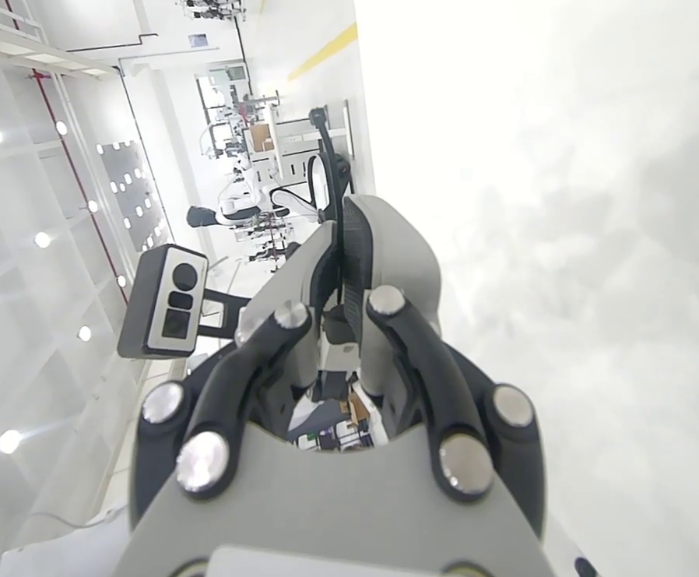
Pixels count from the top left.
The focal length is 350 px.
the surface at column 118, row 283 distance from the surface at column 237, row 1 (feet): 17.3
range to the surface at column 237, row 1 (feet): 15.5
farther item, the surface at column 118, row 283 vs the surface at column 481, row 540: surface at column 118, row 283
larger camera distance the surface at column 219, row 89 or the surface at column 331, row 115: surface at column 219, row 89
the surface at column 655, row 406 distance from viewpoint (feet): 0.7
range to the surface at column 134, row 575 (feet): 0.2
